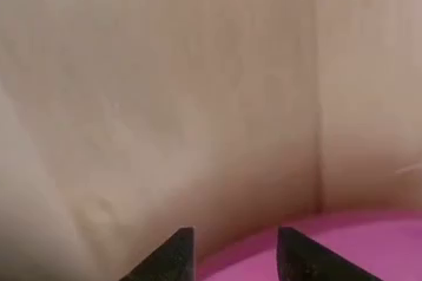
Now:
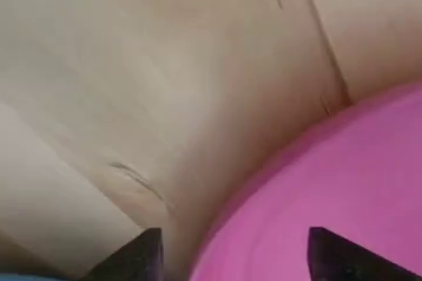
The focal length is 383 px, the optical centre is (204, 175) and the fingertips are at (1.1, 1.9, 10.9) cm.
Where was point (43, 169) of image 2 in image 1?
[29, 187]
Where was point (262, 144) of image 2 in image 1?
[233, 225]
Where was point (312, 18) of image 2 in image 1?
[315, 123]
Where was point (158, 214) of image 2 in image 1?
[118, 258]
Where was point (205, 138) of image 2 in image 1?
[190, 201]
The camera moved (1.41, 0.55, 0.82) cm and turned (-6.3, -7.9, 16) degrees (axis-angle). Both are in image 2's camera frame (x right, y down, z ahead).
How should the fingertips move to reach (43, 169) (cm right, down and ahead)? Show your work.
Match in image 1: (29, 187)
Lens distortion: small
With the camera's turn undone = (29, 187) rotated by (6.3, 7.9, -16) degrees = (93, 184)
Shift in x = 93 − 43 = 50 px
Pixels from centre = 93 − 204 = -111 px
Depth = (focal length × move right − pixels from centre × move ahead) / shift = (383 × 1.41 − (-111) × 0.82) / 50 = (540.03 − (-91.02)) / 50 = 631.05 / 50 = 12.6 cm
Right of the camera = (x − centre x) × depth / focal length = (43 − 204) × 12.6 / 383 = -5.3 cm
Down from the camera = (y − centre y) × depth / focal length = (169 − 175) × 12.6 / 383 = -0.2 cm
From the fingertips = (right, down, depth) − fingertips = (-5.3, -0.2, 12.6) − (1.1, 1.9, 10.9) = (-6.4, -2.1, 1.7) cm
Between the fingers? no
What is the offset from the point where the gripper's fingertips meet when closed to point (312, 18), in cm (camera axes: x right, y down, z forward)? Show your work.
Match in image 1: (315, 123)
Lens distortion: small
With the camera's turn undone = (315, 123) rotated by (6.3, 7.9, -16) degrees = (352, 37)
Shift in x = 352 − 312 = 40 px
Pixels from centre = 352 − 204 = 148 px
Depth = (focal length × move right − pixels from centre × move ahead) / shift = (383 × 1.41 − 148 × 0.82) / 40 = (540.03 − 121.36) / 40 = 418.67 / 40 = 10.5 cm
Right of the camera = (x − centre x) × depth / focal length = (312 − 204) × 10.5 / 383 = 3.0 cm
Down from the camera = (y − centre y) × depth / focal length = (18 − 175) × 10.5 / 383 = -4.3 cm
From the fingertips = (right, down, depth) − fingertips = (3.0, -4.3, 10.5) − (1.1, 1.9, 10.9) = (1.9, -6.2, -0.4) cm
Between the fingers? no
